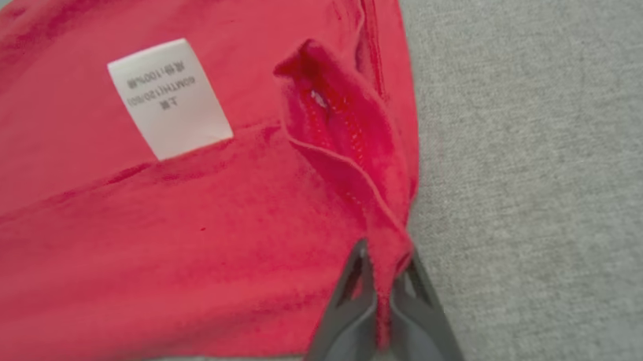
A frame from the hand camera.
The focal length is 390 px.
Query: What's the depth to the spot at 512,193 in inches? No need to be exact. Reply in plain English.
Result: The spot at 512,193 has a depth from the camera of 4 inches.
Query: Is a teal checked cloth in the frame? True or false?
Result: false
Query: Locate the care label with one point.
Result: 170,97
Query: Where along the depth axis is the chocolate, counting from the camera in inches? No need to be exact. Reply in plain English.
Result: I can't see the chocolate here.
